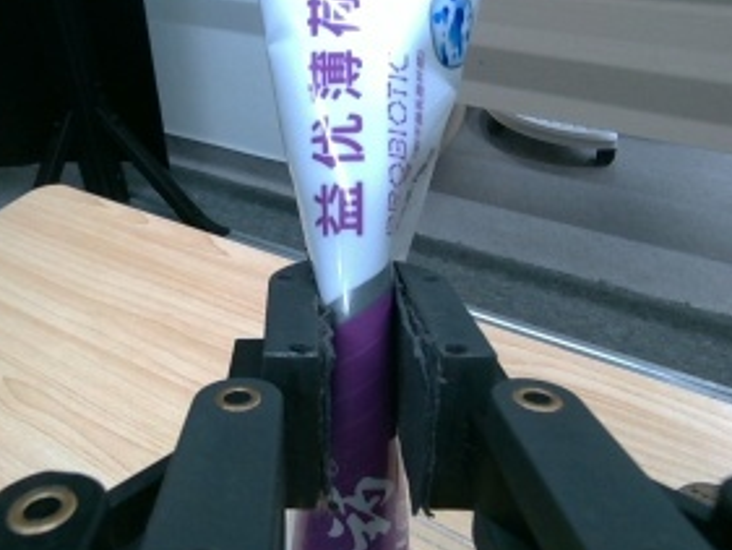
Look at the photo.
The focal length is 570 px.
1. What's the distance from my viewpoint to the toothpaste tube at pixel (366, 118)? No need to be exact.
approximately 9 cm
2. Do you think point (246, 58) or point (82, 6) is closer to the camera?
point (82, 6)
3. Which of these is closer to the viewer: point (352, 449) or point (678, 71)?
point (352, 449)
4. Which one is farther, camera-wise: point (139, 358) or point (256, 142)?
point (256, 142)
